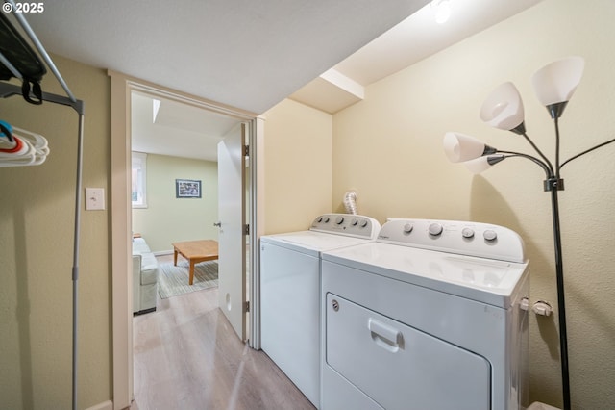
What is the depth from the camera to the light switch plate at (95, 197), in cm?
114.2
